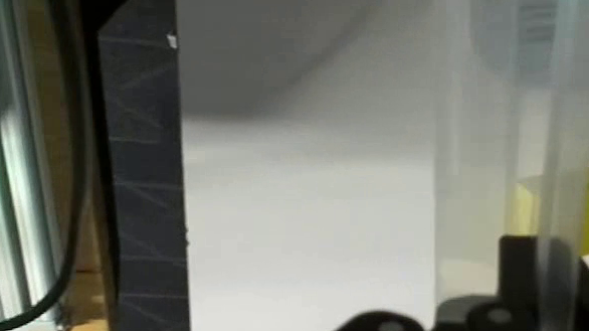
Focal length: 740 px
Prompt: depth of the surface at [105, 295]
Response: Maybe 687 millimeters.

Prompt: Please report the distance between the lens and the surface at [206, 83].
Response: Maybe 433 millimeters.

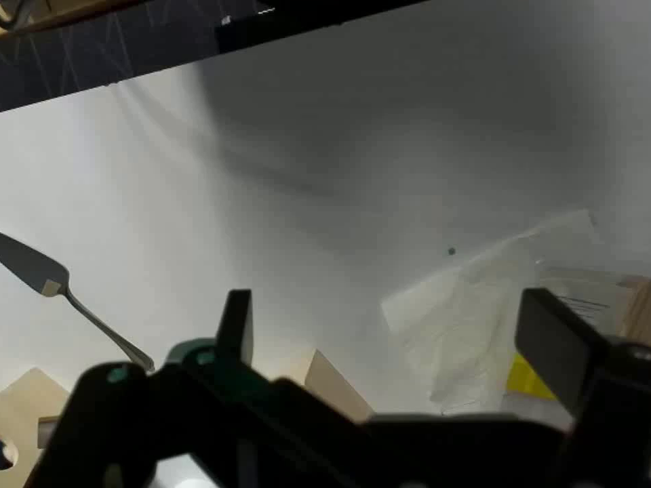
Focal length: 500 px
Prompt: depth of the surface at [477, 157]
Response: Maybe 393 millimeters.

Prompt: Please report the distance between the lens and the surface at [361, 136].
Response: Maybe 402 millimeters.

